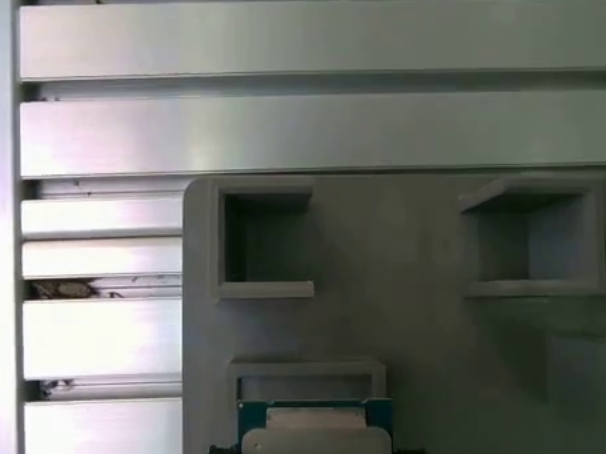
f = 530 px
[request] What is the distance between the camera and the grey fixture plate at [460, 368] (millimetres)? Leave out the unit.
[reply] 203
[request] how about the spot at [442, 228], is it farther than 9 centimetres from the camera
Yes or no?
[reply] yes
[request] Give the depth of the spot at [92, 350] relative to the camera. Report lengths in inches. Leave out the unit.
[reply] 7.9
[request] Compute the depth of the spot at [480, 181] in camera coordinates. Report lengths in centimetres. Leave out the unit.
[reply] 21.3
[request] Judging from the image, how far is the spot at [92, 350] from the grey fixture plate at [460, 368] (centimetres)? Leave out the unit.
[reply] 14.4
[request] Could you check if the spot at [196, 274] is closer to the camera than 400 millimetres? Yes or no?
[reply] yes
